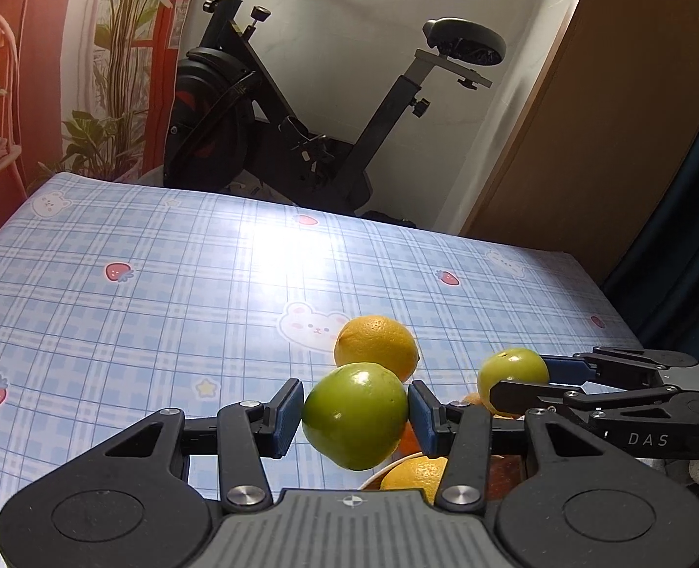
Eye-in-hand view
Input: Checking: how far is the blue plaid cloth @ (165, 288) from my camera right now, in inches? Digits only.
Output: 11.2
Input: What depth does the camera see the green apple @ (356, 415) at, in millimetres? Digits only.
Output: 130
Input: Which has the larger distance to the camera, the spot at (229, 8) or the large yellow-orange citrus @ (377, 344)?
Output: spot at (229, 8)
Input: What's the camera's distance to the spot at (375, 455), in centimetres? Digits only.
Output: 13.2
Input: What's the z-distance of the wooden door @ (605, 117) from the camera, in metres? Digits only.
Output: 0.451
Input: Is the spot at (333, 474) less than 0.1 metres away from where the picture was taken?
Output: Nope.
